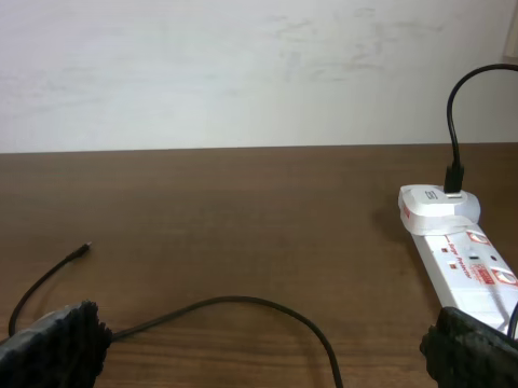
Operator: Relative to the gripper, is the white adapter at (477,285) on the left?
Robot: no
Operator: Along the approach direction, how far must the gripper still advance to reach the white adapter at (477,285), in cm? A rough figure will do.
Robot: 16cm or so.
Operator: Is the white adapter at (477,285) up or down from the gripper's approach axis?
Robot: Move the gripper down.
